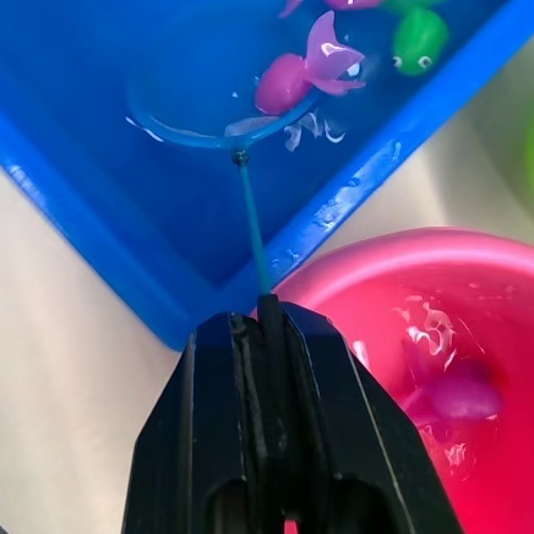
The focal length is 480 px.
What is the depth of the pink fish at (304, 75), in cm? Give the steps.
True size ≈ 3.8 cm
Edge pixels: (257, 108), (347, 47)
Size in pixels = √((347 − 257)² + (108 − 47)²) = 109 px
Depth = focal length × true size ÷ size in pixels = 480 × 3.8 ÷ 109 = 16.7 cm
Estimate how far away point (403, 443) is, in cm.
6.0
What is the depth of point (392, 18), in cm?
17.5
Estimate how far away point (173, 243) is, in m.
0.185
